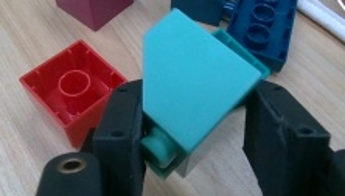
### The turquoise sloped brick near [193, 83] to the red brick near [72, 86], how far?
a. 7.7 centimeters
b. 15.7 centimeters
a.

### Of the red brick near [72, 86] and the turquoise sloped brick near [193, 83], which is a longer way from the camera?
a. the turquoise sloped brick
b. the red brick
b.

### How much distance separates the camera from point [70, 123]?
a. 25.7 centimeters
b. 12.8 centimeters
b.

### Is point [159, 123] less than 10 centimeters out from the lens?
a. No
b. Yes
b.

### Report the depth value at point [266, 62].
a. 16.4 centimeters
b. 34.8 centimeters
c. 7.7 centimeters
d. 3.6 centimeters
a.

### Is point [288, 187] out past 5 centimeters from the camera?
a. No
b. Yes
b.

